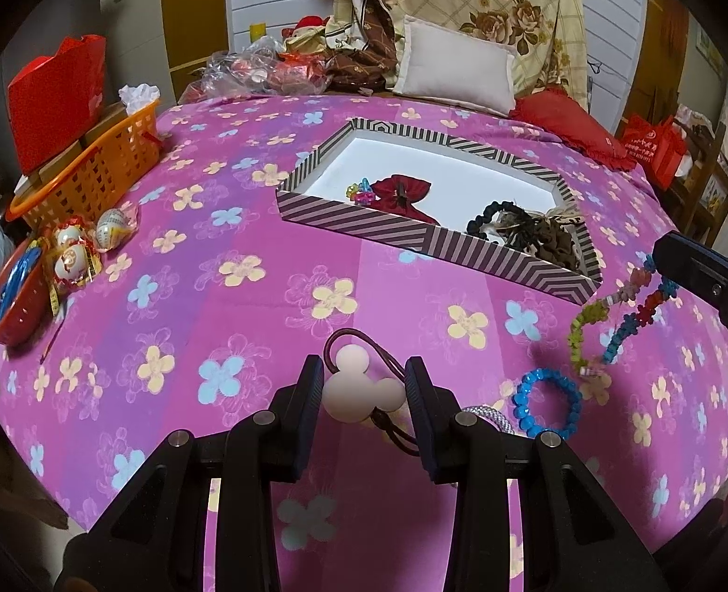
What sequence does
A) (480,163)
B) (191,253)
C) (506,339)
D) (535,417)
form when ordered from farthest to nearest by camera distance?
(480,163) > (191,253) > (506,339) > (535,417)

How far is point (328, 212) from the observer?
0.255 m

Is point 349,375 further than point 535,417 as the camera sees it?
No

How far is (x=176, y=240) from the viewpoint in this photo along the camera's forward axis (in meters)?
0.265

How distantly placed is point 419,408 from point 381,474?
9.3 cm

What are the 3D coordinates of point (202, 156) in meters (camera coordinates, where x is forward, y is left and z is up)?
(0.388, 0.270, 0.232)

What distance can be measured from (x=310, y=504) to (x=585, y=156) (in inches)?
34.61

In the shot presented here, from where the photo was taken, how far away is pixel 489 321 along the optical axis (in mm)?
220

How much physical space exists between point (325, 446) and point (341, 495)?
0.033 metres

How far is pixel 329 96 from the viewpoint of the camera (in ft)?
1.937

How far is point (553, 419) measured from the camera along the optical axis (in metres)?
0.168

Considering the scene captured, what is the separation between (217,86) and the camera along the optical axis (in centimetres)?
57.2

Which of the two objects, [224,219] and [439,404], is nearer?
[439,404]

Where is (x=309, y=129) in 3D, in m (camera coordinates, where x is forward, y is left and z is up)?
(0.438, 0.095, 0.289)

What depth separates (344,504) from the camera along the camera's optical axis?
138mm

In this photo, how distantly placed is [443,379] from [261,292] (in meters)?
0.157

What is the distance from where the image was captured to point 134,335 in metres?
0.194

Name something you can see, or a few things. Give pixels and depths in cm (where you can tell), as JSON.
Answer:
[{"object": "striped tray", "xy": [428, 236], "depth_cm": 23.9}, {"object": "blue bead bracelet", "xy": [550, 404]}, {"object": "pink flowered bedspread", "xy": [179, 281], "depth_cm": 23.2}, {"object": "red bowl", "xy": [20, 303]}, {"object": "pale mouse-head hair tie", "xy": [359, 390]}, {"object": "silvery braided band", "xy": [488, 416]}]
